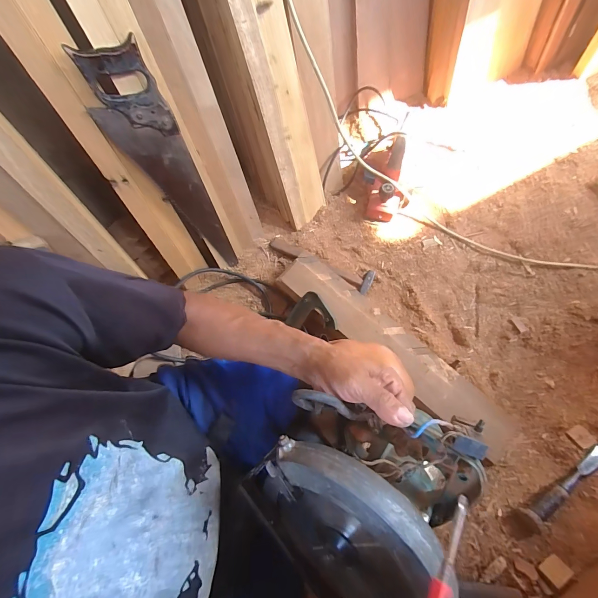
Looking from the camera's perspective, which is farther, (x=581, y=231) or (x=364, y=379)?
(x=581, y=231)

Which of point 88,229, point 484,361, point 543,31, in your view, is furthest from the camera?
point 543,31

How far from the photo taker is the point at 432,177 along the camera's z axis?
953 mm

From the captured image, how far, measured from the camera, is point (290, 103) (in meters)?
0.692

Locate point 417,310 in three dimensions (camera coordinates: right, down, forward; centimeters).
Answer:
(29.9, 3.0, 80.5)

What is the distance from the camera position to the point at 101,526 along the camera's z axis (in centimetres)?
25.5

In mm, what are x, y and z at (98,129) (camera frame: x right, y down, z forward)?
(-314, -265, 501)

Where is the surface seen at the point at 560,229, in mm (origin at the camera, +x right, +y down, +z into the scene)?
(731, -196, 893)

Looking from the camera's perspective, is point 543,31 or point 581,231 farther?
point 543,31

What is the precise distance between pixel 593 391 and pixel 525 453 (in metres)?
0.226

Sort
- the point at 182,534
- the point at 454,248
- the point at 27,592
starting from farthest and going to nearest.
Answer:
the point at 454,248 → the point at 182,534 → the point at 27,592

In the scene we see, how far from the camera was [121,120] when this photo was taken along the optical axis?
19.79 inches

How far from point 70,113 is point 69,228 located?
0.171 meters

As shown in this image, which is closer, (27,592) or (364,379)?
(27,592)

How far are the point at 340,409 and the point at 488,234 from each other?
79.9 centimetres

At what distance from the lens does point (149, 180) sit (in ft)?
1.968

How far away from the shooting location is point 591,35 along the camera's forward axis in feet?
3.436

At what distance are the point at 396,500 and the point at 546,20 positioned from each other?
149.7cm

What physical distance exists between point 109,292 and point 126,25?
401 mm

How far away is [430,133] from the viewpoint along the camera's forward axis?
38.74 inches

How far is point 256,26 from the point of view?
0.578 meters

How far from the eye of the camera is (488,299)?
2.673 ft

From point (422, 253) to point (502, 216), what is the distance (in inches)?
10.85
